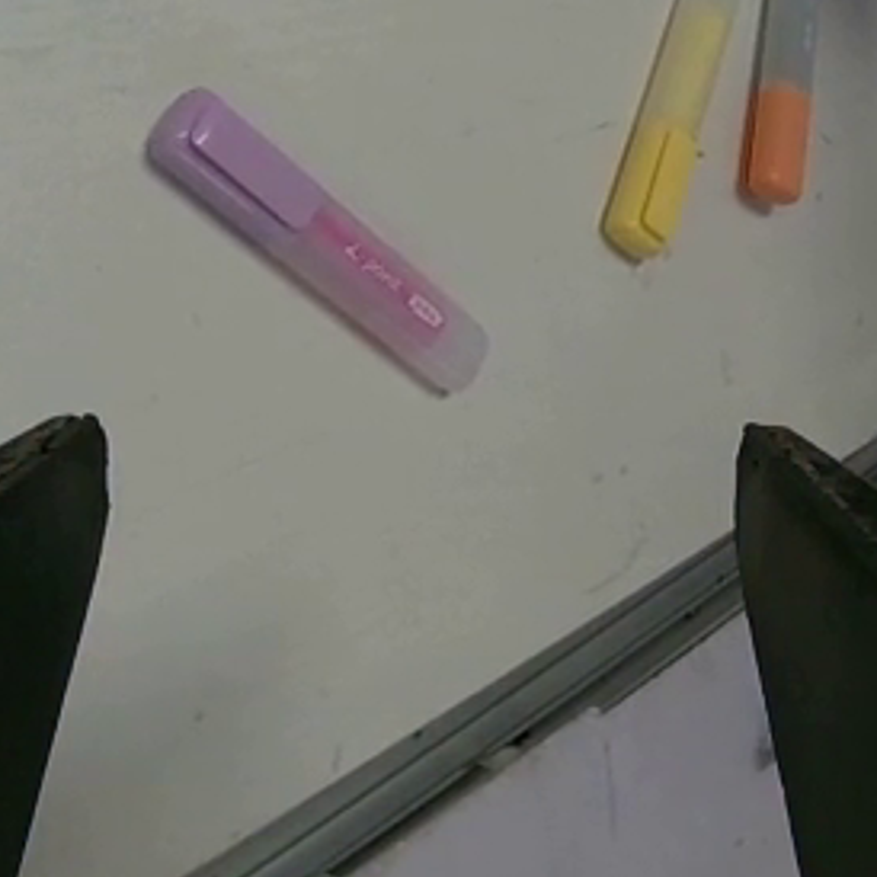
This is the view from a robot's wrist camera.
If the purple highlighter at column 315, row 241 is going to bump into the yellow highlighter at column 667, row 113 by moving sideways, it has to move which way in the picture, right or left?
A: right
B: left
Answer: A
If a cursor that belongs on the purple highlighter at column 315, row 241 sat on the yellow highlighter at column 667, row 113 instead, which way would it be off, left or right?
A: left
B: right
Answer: B
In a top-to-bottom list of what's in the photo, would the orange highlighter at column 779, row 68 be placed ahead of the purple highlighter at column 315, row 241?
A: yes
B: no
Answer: A
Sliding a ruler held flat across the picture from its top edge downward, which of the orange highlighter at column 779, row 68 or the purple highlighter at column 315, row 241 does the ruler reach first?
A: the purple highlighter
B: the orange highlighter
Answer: B
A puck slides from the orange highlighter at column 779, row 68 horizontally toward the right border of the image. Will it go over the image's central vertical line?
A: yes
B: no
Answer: B
